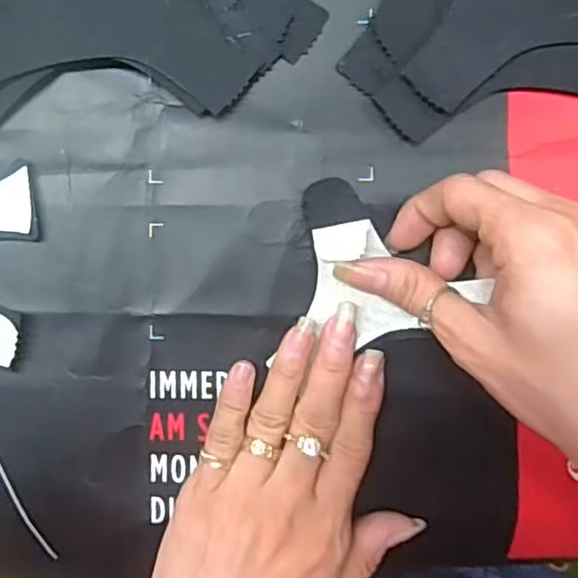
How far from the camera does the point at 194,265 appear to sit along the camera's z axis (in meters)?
0.28

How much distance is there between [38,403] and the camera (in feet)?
0.91

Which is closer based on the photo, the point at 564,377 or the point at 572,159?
the point at 564,377

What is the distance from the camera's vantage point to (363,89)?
27.9 cm

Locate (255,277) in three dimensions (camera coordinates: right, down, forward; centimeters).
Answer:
(-1.8, -0.7, 28.5)

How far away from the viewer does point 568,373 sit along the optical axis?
0.23 metres

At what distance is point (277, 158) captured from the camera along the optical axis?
0.28m

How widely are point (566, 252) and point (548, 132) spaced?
0.286ft

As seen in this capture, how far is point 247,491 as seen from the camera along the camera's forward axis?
10.70 inches

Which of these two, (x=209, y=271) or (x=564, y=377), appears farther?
(x=209, y=271)

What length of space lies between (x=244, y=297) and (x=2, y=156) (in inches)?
5.09

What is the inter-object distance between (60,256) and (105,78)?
0.280 ft

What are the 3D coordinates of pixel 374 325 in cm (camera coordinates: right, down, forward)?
(3.4, 1.3, 29.2)

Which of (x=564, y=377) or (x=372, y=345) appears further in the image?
(x=372, y=345)

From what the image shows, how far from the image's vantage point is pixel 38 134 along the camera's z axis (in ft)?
0.86

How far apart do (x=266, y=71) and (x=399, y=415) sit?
0.547 feet

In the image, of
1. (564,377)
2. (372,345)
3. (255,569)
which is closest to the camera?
(564,377)

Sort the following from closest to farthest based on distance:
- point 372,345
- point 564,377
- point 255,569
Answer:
1. point 564,377
2. point 255,569
3. point 372,345

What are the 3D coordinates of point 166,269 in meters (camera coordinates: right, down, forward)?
(-0.058, -0.010, 0.279)

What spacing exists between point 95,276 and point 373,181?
13.3 cm

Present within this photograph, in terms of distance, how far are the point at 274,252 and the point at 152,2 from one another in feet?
0.41

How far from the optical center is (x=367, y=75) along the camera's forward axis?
0.907 ft

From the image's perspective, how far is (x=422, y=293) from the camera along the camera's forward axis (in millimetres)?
269
